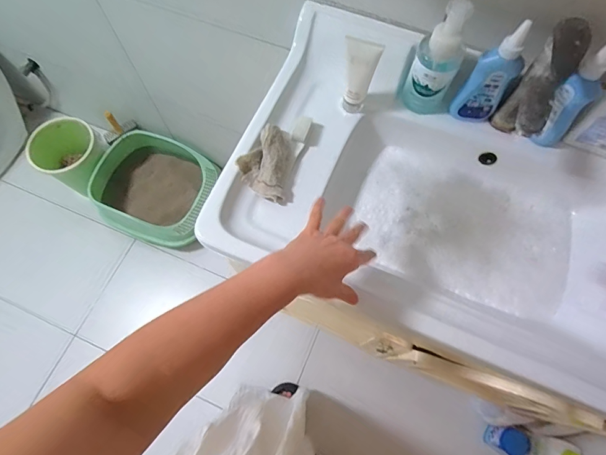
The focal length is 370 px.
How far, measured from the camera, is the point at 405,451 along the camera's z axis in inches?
54.42

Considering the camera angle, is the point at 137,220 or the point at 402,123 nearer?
the point at 402,123

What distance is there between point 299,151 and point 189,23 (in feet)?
2.82

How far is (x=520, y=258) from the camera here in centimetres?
64.0

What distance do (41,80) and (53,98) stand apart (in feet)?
0.45

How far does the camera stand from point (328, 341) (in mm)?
1362

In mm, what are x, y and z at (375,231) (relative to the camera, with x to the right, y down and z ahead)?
(132, 7, 665)

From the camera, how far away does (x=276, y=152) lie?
23.02 inches

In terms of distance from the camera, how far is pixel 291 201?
60.3 centimetres

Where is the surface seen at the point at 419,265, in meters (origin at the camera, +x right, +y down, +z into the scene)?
(0.201, 0.065, 0.637)

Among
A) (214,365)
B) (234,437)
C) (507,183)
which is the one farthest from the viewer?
(507,183)

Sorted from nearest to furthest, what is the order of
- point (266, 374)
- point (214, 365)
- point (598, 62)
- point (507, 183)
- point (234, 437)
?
point (214, 365)
point (598, 62)
point (234, 437)
point (507, 183)
point (266, 374)

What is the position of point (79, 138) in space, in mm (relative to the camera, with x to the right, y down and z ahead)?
(-801, -318, 1316)

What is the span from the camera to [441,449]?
1339mm

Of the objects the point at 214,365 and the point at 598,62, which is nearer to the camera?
the point at 214,365

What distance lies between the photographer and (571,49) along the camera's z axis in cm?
45.0

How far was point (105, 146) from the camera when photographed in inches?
53.53

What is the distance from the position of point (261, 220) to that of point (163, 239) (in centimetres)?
93.5

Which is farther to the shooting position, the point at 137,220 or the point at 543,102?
the point at 137,220

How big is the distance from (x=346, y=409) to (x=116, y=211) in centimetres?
115.6

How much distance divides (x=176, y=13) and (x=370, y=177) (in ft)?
2.92

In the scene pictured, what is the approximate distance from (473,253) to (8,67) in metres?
1.78

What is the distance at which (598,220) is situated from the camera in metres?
0.63
